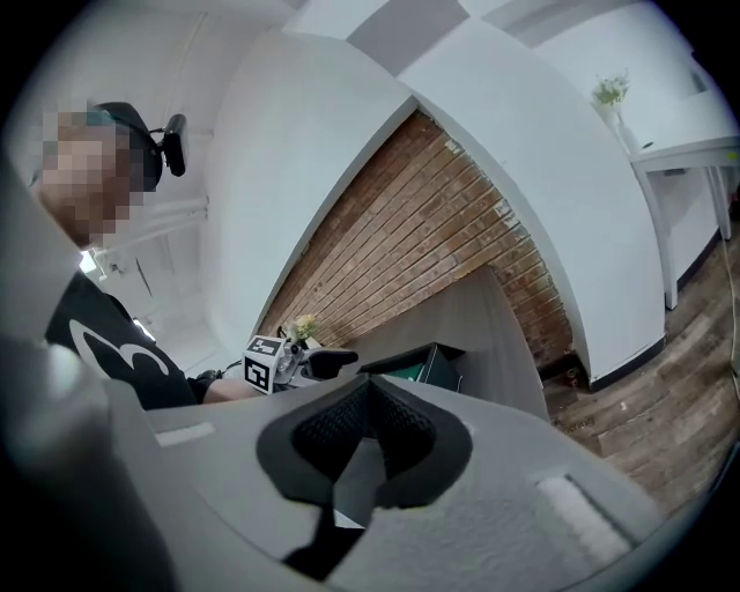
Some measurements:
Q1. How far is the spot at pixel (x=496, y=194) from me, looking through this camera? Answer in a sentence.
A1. The z-distance from the camera to the spot at pixel (x=496, y=194) is 20.4 inches.

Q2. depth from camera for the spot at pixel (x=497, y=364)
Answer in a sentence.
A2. From the viewpoint of this photo, the spot at pixel (x=497, y=364) is 9.1 inches away.

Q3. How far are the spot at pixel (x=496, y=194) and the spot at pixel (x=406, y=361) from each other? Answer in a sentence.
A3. Measured point to point, the spot at pixel (x=496, y=194) and the spot at pixel (x=406, y=361) are 26.6 inches apart.

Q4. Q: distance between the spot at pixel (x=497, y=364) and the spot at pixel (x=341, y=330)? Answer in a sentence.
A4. distance from the spot at pixel (x=497, y=364) to the spot at pixel (x=341, y=330) is roughly 41.9 inches

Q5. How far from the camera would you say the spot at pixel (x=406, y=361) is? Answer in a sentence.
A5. The estimated depth of the spot at pixel (x=406, y=361) from the camera is 11.4 inches.

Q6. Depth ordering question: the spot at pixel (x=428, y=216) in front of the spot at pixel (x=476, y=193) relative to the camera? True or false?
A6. False.

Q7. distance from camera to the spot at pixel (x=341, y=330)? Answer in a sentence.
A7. In this image, the depth of the spot at pixel (x=341, y=330) is roughly 47.3 inches.

